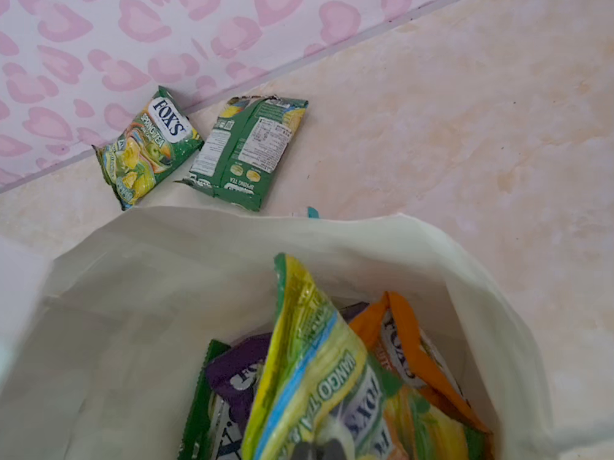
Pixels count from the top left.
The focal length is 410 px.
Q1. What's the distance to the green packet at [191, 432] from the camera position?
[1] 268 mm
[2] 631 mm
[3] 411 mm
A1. [1] 268 mm

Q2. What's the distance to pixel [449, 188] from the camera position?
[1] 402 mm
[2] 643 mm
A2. [1] 402 mm

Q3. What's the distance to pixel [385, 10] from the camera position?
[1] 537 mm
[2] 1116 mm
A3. [1] 537 mm

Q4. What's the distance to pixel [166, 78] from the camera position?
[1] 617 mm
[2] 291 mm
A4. [1] 617 mm

